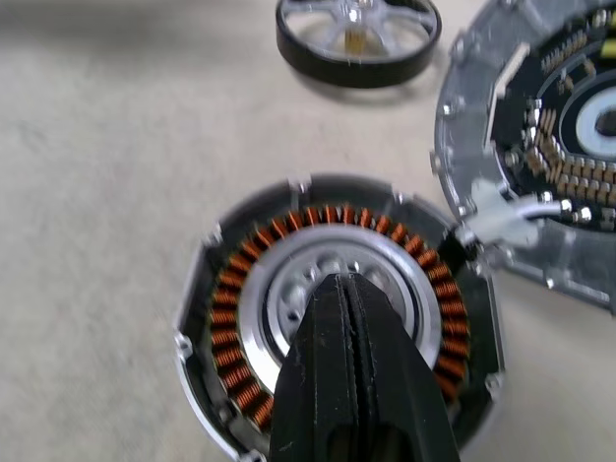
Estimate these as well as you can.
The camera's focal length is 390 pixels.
Between the motor housing located at (304,247) and the point at (603,172), what's the distance, in cm? Tell me briefly. It comes to 7.9 cm.
Between the point at (471,353) and the point at (402,240), what's the distance, in cm? Tell me briefly. It comes to 3.8 cm.
Between the point at (600,195) and the point at (61,174), what's the distance, in cm? Tell me briefly. It comes to 18.8 cm.
Between the point at (499,224) and the point at (195,226), what's the distance, in cm? Tell me briefly. It comes to 10.6 cm.
is the point at (61,174) more distant from the lens than the motor housing located at (304,247)
Return a boolean. true
please estimate depth for the point at (603,172)
Use cm. Tell me briefly. Estimated at 9.2 cm.
Tell me the distance between the camera and the point at (499,224). Use cm. Tell me briefly. Estimated at 10.7 cm.
what is distance of the point at (471,353) to the camera
Use cm. Tell me briefly. I'd estimate 10.6 cm.
